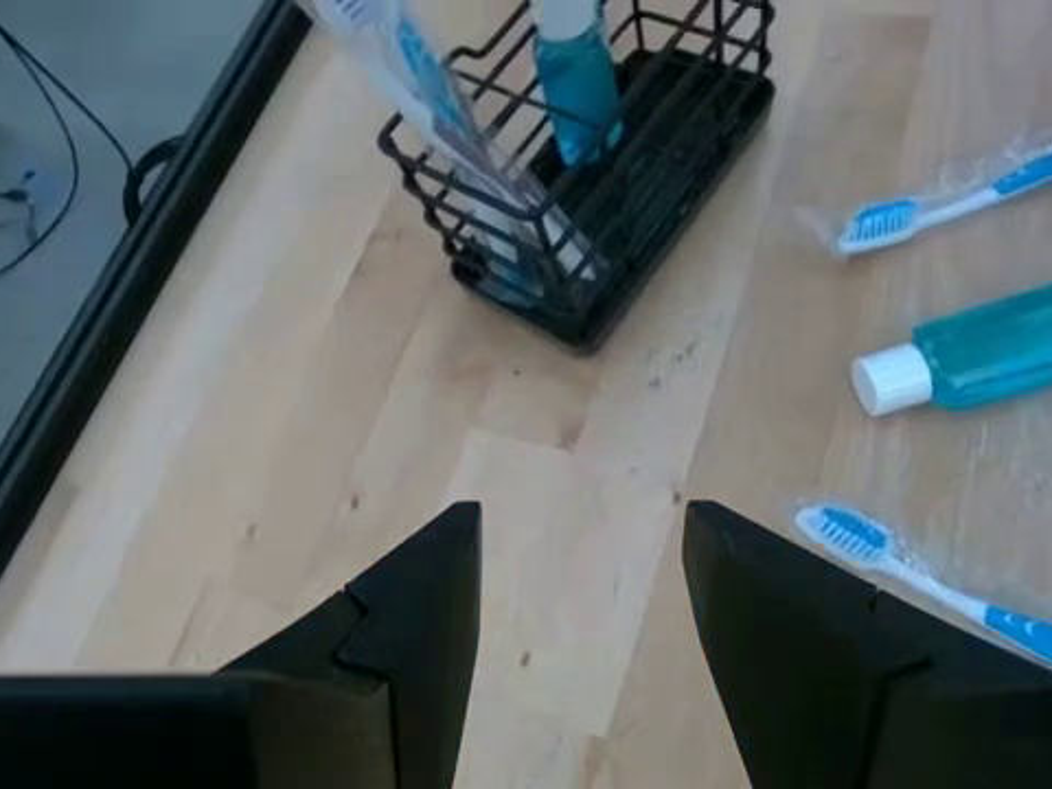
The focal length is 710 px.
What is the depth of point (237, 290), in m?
0.374
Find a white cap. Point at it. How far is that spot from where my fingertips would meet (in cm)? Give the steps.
Where the fingertips would meet: pixel (579, 525), depth ≈ 11.0 cm
White cap: pixel (890, 375), depth ≈ 25.2 cm
Ahead = object depth − fingertip depth = 25.2 − 11.0 = 14.2 cm
Right of the fingertips ≈ 12.5 cm
Down from the fingertips ≈ -2.8 cm
Total distance = √(ahead² + right² + down²) = √(14.2² + 12.5² + (-2.8)²) = 19.1 cm
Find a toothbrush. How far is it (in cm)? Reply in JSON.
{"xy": [855, 540], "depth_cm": 24.0}
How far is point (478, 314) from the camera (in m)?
0.330
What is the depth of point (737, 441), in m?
0.279
